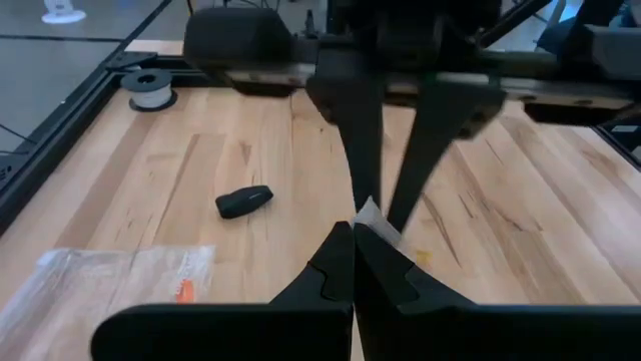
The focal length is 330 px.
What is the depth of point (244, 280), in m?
0.28
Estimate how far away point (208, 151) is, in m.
0.40
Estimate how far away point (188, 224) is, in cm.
32.4
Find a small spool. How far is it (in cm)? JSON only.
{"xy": [147, 83], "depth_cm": 46.0}
